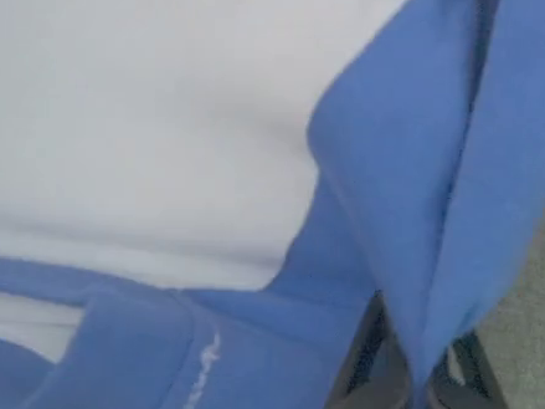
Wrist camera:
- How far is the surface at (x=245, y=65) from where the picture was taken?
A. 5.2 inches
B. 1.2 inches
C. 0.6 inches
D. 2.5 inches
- A
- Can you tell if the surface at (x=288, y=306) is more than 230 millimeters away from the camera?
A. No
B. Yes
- A
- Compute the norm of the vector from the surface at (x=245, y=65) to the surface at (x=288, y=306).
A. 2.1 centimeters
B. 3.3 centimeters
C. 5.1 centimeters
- C
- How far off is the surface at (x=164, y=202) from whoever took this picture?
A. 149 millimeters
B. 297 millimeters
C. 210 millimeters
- A
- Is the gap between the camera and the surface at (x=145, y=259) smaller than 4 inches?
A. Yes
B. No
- B
